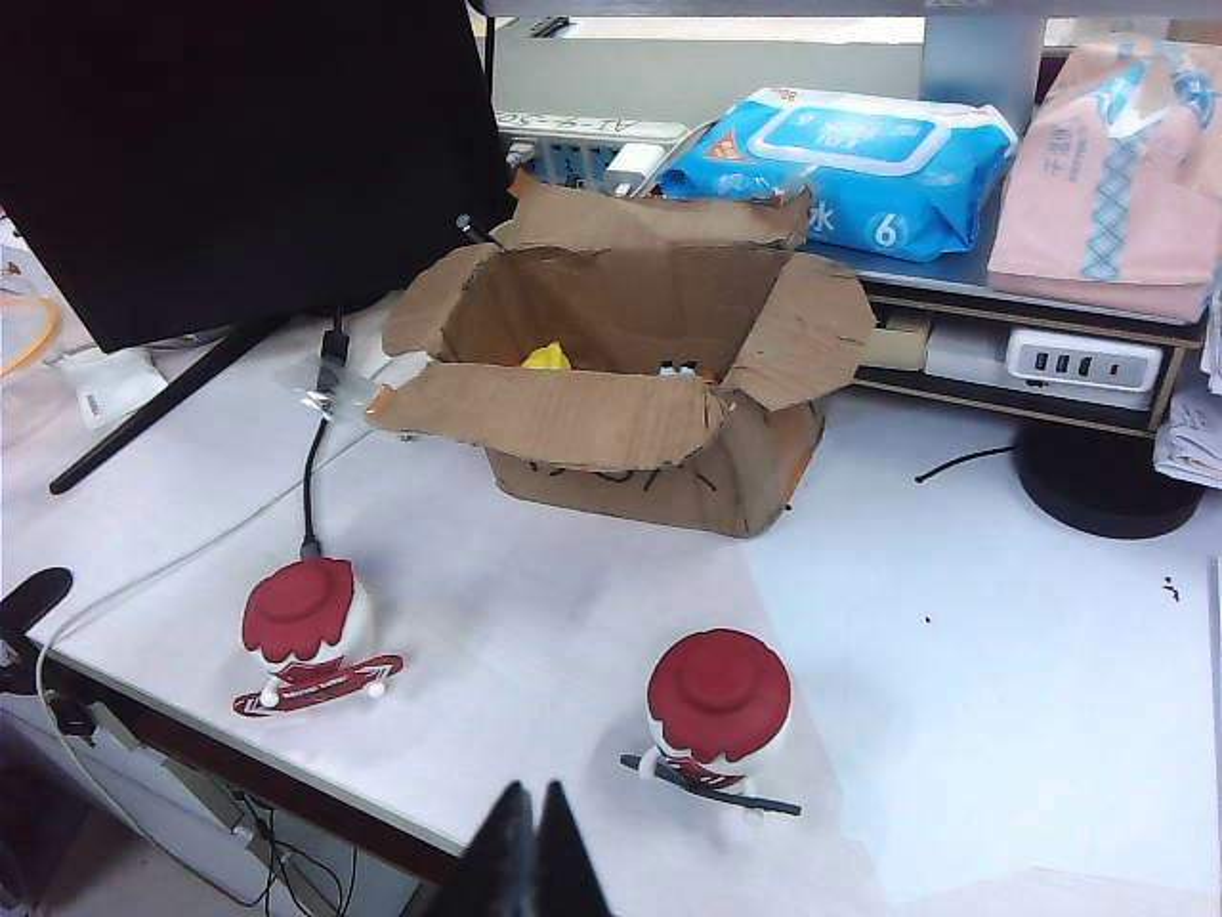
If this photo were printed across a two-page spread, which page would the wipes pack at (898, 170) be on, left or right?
right

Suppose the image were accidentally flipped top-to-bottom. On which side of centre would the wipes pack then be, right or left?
right

